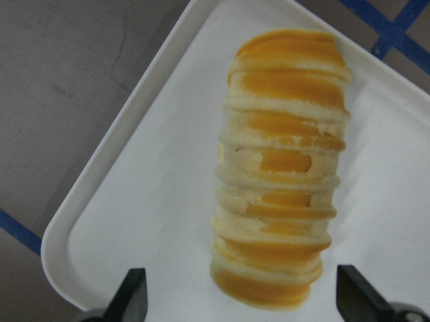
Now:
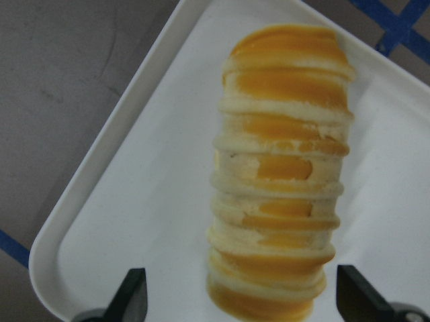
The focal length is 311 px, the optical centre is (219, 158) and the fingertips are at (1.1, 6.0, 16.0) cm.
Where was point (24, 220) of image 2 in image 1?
[35, 209]
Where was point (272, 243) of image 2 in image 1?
[273, 231]
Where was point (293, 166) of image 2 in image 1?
[293, 159]
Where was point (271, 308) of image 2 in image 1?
[271, 291]
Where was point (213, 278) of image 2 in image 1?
[218, 263]
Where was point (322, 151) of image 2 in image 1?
[320, 147]
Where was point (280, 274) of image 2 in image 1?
[280, 260]
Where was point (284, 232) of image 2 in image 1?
[284, 221]
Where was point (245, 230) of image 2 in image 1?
[248, 218]
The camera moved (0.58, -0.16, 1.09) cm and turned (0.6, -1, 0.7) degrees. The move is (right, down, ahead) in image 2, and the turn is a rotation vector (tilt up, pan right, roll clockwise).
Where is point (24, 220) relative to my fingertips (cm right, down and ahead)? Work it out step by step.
Match in image 1: (35, 209)
Lens distortion: small
With the camera's turn undone = (35, 209) rotated by (-0.6, 1, -0.7) degrees = (43, 214)
Disparity in x = 43 - 24 = 19 px
Pixels from centre = 43 - 219 = -176 px
Depth = (focal length · move right - pixels from centre · move ahead) / disparity = (311 · 0.58 - (-176) · 1.09) / 19 = (180.38 - (-191.84)) / 19 = 372.22 / 19 = 19.6 cm
Right of the camera = (x - centre x) · depth / focal length = (24 - 219) · 19.6 / 311 = -12.3 cm
Down from the camera = (y - centre y) · depth / focal length = (220 - 158) · 19.6 / 311 = 3.9 cm
From the fingertips = (right, down, depth) - fingertips = (-12.3, 3.9, 19.6) - (1.1, 6.0, 16.0) = (-13.4, -2.1, 3.6) cm
Would closing now pinch that exact spot? no
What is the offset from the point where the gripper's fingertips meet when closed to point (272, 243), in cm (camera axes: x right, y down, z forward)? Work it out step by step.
Match in image 1: (273, 231)
Lens distortion: small
With the camera's turn undone = (273, 231) rotated by (-0.6, 1, -0.7) degrees = (280, 234)
Disparity in y = 234 - 243 = -9 px, too small to triangulate
Depth by eye ≈ 14.2 cm
Right of the camera = (x - centre x) · depth / focal length = (272 - 219) · 14.2 / 311 = 2.4 cm
Down from the camera = (y - centre y) · depth / focal length = (243 - 158) · 14.2 / 311 = 3.9 cm
From the fingertips = (right, down, depth) - fingertips = (2.4, 3.9, 14.2) - (1.1, 6.0, 16.0) = (1.3, -2.1, -1.8) cm
Would closing now pinch that exact spot? no
